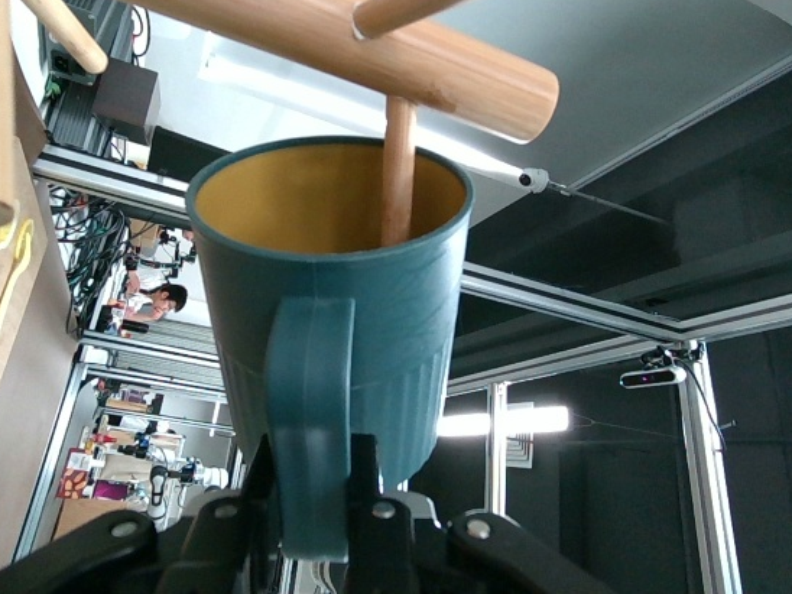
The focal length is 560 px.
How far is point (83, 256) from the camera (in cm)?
135.1
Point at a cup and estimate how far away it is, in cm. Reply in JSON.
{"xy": [327, 320], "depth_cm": 11.9}
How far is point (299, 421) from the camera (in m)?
0.111
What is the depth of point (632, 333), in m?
1.128
